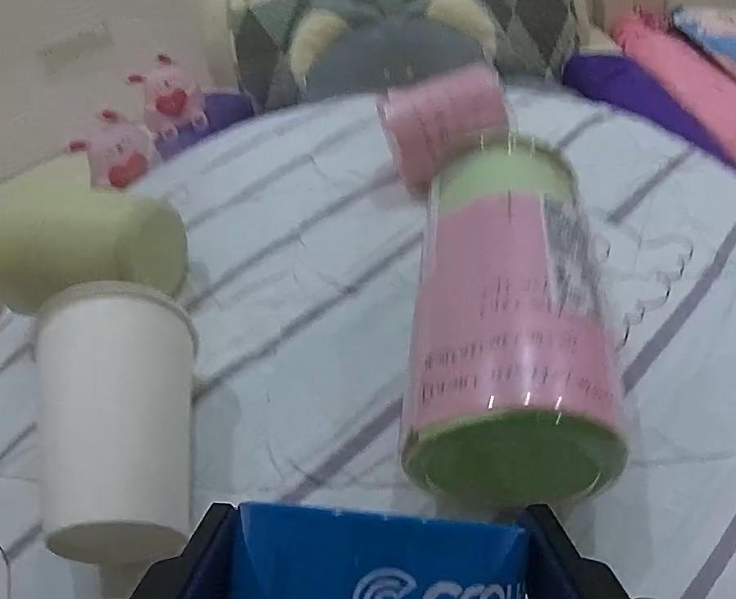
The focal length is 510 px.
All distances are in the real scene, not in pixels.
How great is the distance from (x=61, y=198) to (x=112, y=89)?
46.74 inches

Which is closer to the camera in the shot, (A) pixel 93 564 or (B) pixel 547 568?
(B) pixel 547 568

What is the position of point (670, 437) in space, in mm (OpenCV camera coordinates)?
(111, 46, 156)

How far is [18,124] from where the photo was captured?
1214 millimetres

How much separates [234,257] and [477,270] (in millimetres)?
170

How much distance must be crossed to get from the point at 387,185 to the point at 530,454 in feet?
0.70

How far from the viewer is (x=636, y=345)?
188 mm

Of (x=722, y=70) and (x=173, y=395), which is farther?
(x=722, y=70)

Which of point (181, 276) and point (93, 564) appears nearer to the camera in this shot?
point (93, 564)

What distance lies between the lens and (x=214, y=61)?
0.94 m

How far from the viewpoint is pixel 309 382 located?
209 millimetres

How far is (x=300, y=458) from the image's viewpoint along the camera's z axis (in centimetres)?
18.3

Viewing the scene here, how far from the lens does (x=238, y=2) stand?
88.7 centimetres

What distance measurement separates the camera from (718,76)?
0.72 meters

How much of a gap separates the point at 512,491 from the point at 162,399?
0.12m

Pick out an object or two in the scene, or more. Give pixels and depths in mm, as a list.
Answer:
- white cup [116,423]: 145 mm

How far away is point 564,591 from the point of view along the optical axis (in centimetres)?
7.2

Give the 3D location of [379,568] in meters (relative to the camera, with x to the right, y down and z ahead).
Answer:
(0.002, 0.043, 0.073)
